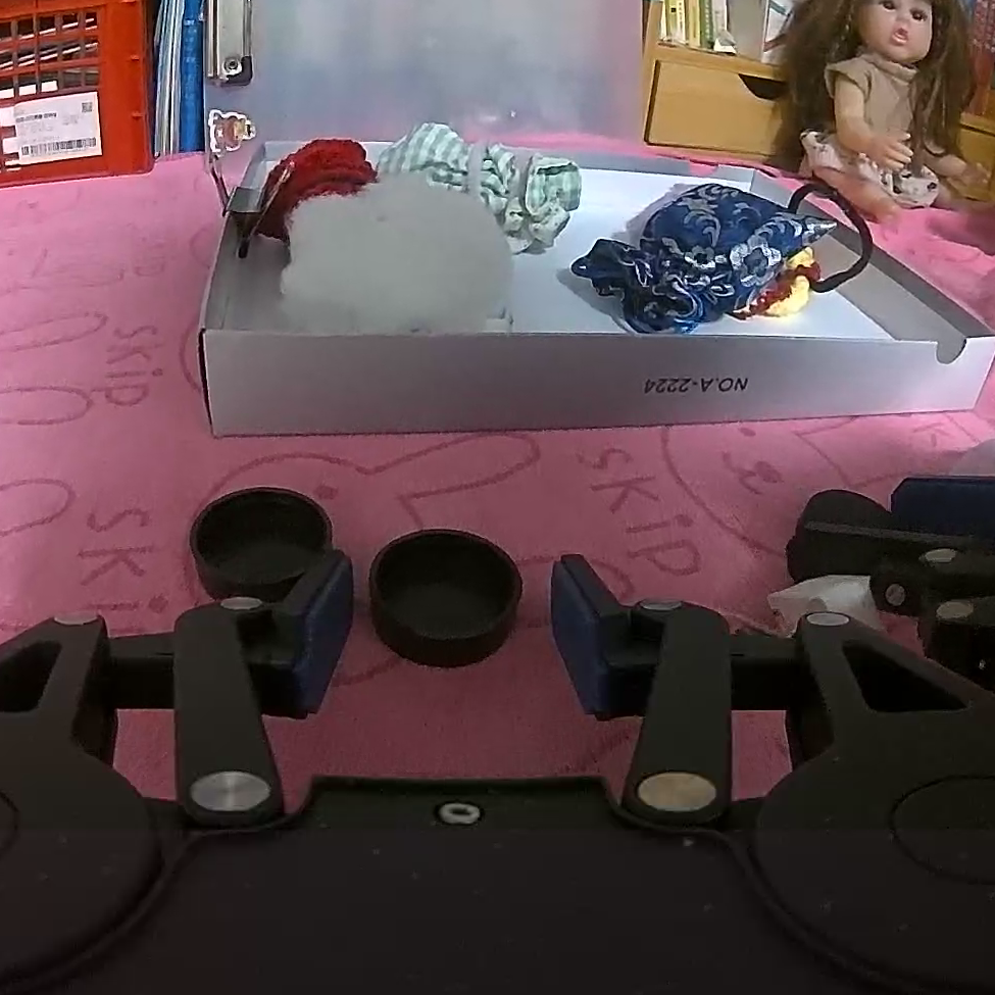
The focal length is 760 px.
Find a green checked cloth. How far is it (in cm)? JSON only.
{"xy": [532, 193], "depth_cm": 33.8}
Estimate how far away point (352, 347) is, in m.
0.21
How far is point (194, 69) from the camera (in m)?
0.46
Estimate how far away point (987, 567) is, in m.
0.12
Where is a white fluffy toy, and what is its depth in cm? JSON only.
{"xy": [396, 257], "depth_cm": 25.5}
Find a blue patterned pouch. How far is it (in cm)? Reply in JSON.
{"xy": [713, 248], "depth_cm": 29.0}
